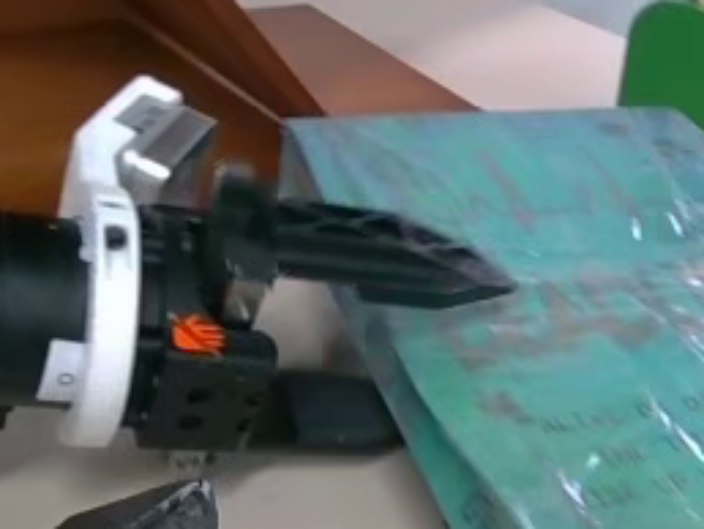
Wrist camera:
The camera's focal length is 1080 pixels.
Verify: the point at (x=508, y=203) has smaller depth from the camera than the point at (x=50, y=233). Format: JSON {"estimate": false}
Verify: the point at (x=702, y=34) has smaller depth from the camera than the point at (x=129, y=216). Format: JSON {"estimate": false}
Verify: the point at (x=623, y=282) has smaller depth from the camera than the point at (x=691, y=484). Format: JSON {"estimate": false}
50 centimeters — is the point at (x=290, y=448) closer than that to the camera? Format: JSON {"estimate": true}
Length of the straight line joining the point at (x=508, y=203) and the point at (x=290, y=448)? (Unit: cm) Format: JSON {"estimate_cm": 11.5}
